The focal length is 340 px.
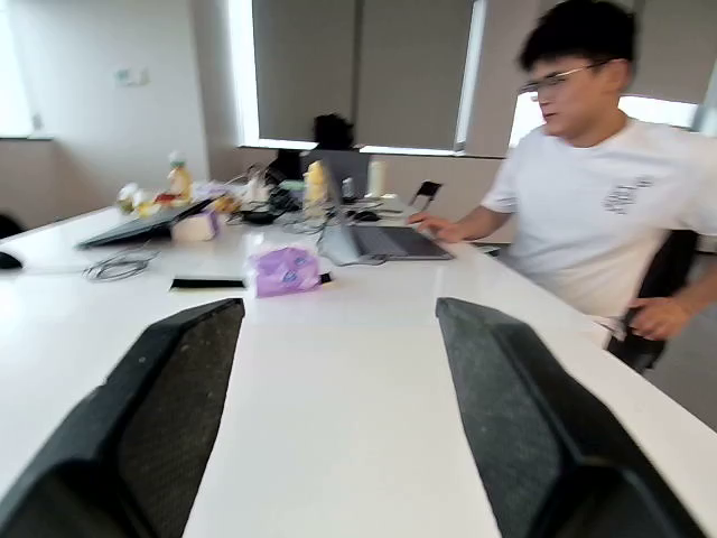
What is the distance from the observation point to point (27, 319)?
1.507ft

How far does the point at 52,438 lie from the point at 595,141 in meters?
0.974

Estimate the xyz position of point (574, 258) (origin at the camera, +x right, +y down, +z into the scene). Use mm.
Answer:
(556, -73, 840)

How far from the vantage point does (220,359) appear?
0.086 metres

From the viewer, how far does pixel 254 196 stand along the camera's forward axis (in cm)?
130.7

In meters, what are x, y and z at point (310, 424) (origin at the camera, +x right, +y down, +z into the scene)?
(-0.035, 0.127, 0.318)

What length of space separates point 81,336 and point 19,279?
0.929 feet

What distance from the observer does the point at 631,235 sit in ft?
2.466

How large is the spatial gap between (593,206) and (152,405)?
0.946 meters

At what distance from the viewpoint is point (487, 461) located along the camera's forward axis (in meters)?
0.071

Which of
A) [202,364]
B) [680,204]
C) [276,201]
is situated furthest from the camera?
[276,201]

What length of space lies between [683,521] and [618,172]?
909mm

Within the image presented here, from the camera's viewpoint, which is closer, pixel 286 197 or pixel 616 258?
pixel 616 258

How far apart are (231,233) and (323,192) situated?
38.0 cm

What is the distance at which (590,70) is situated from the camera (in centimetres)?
67.1

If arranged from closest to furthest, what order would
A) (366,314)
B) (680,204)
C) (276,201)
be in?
(366,314) < (680,204) < (276,201)

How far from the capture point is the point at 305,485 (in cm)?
26.1

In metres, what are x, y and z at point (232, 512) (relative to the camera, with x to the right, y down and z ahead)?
(-0.081, 0.158, 0.240)

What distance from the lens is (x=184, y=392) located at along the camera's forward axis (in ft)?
0.226

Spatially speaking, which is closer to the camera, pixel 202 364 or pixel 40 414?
pixel 202 364

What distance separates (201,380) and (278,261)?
503 mm

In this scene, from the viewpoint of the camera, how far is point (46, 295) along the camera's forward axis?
531 mm
